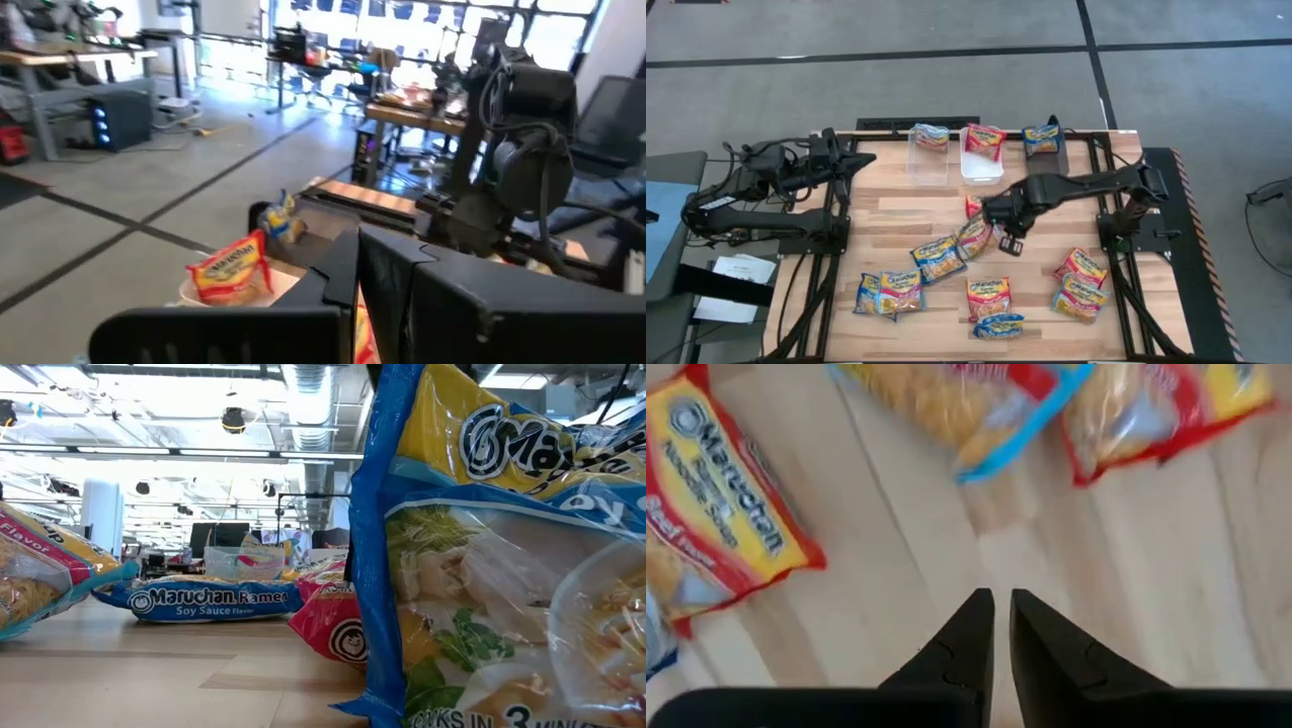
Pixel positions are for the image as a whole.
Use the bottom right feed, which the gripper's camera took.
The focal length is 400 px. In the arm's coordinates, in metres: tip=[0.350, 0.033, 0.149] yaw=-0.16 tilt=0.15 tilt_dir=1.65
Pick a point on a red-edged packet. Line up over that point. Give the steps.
Red-edged packet: pixel (685, 510)
Where the gripper would land: (989, 512)
Gap right in the image ≈ -0.178 m
Gap up in the image ≈ 0.007 m
Image right, in the arm's axes = (cos(yaw), sin(yaw)) = (cos(-0.16), sin(-0.16)) = (0.987, -0.159)
Image up, in the arm's axes = (-sin(yaw), cos(yaw)) = (0.159, 0.987)
Move = gap right × image right + gap up × image up = -0.178 × (0.987, -0.159) + 0.007 × (0.159, 0.987) = (-0.175, 0.035) m
Goal = tip + move = (0.350, 0.033) + (-0.175, 0.035) = (0.175, 0.068) m
Length of the move = √((-0.175)² + 0.035²) = 0.178 m
Lined up to begin with (within 0.02 m)? 0.178 ≥ 0.02, so no
